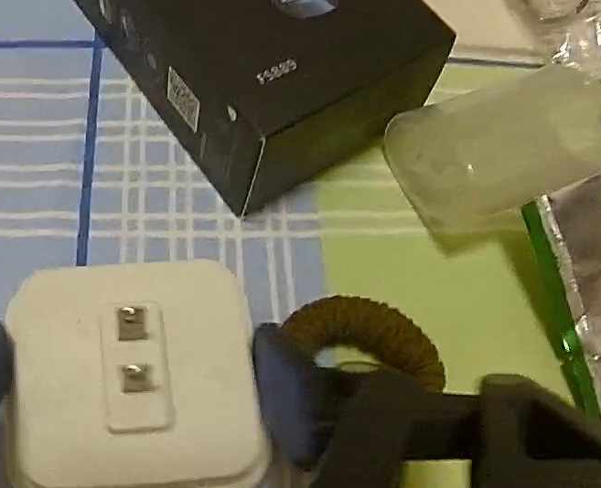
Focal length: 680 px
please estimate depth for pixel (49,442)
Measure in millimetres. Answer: Its depth is about 136 mm.
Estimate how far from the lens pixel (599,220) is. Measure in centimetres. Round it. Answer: About 20 cm from the camera.
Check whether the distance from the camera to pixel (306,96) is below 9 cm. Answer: No.
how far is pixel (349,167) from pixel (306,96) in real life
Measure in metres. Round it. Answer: approx 0.05 m
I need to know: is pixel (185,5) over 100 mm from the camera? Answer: Yes.
